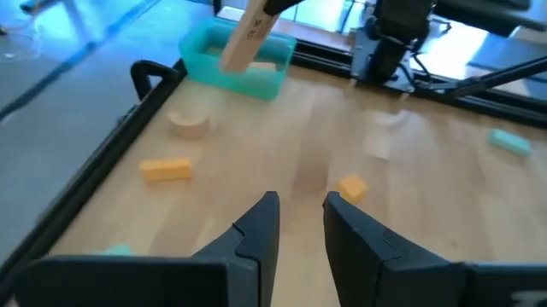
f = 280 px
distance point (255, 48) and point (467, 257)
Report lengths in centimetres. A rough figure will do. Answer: ~38 cm
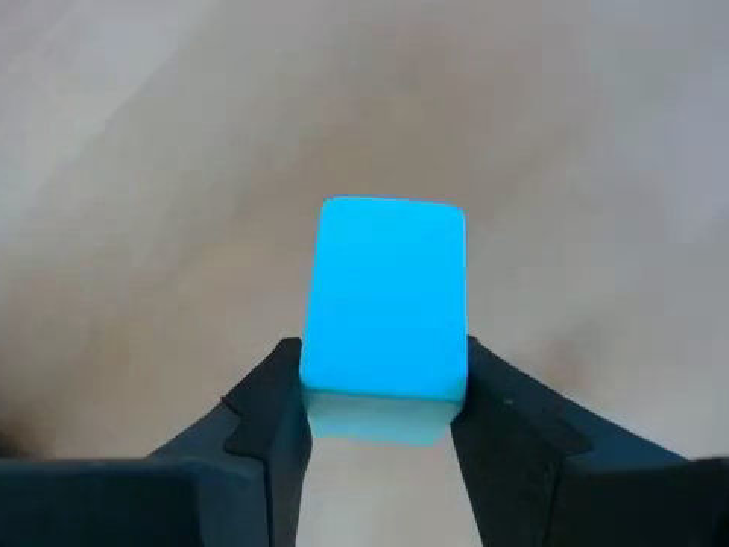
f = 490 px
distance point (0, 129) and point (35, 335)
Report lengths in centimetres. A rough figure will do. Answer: ~8 cm
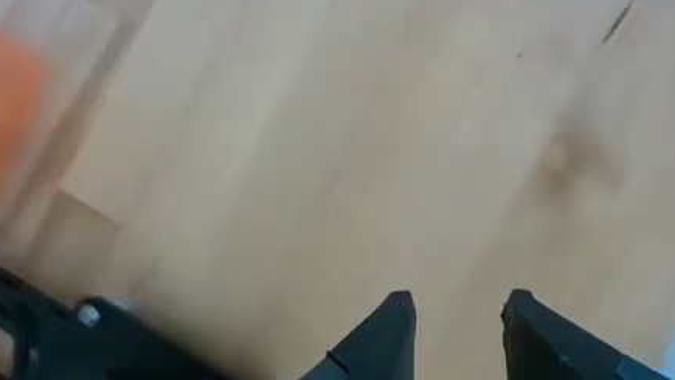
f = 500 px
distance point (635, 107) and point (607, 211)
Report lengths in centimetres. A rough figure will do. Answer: ~6 cm
